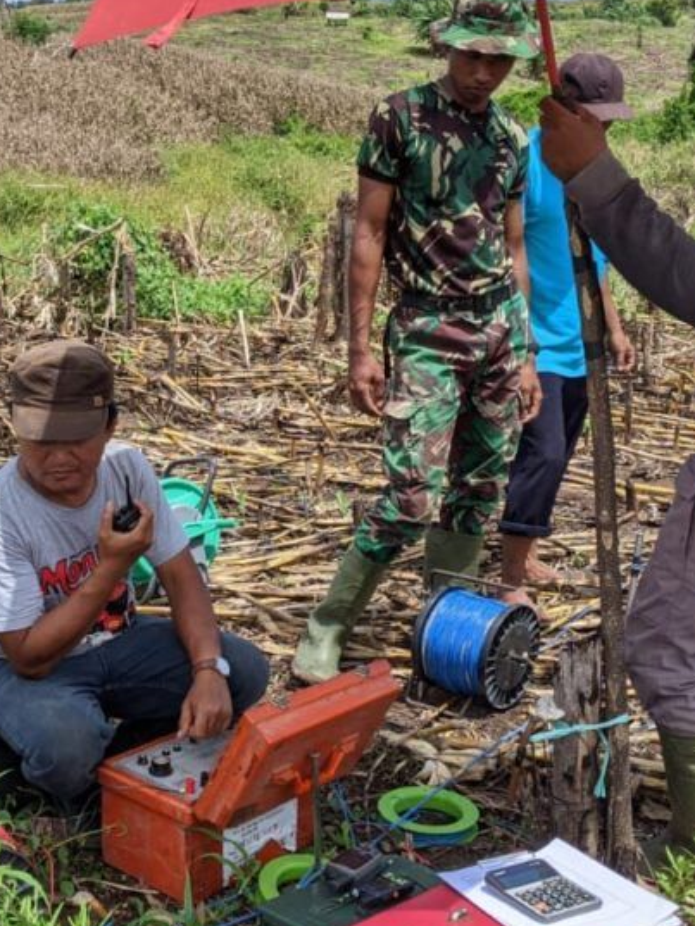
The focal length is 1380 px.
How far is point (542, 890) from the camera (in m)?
2.799
